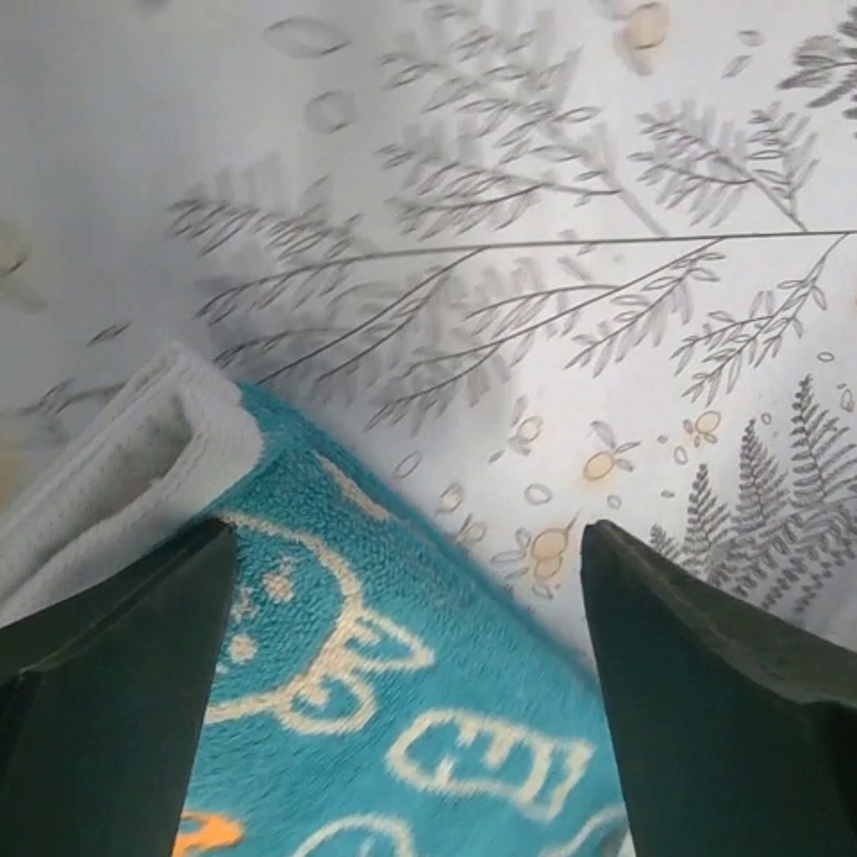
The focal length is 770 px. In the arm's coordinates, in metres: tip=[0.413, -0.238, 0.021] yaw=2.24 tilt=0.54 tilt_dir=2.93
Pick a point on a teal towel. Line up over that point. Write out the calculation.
Teal towel: at (407, 740)
Going straight down, the gripper lands at: (382, 503)
Gap right in the image ≈ 0.003 m
Gap up in the image ≈ -0.071 m
Image right, in the arm's axes = (cos(yaw), sin(yaw)) = (cos(2.24), sin(2.24)) = (-0.620, 0.784)
Image up, in the arm's axes = (-sin(yaw), cos(yaw)) = (-0.784, -0.620)
Move = gap right × image right + gap up × image up = 0.003 × (-0.620, 0.784) + (-0.071) × (-0.784, -0.620) = (0.054, 0.046) m
Goal = tip + move = (0.413, -0.238) + (0.054, 0.046) = (0.467, -0.192) m
Distance to move = √(0.054² + 0.046²) = 0.071 m
Lined up to begin with (within 0.02 m)? 0.071 ≥ 0.02, so no
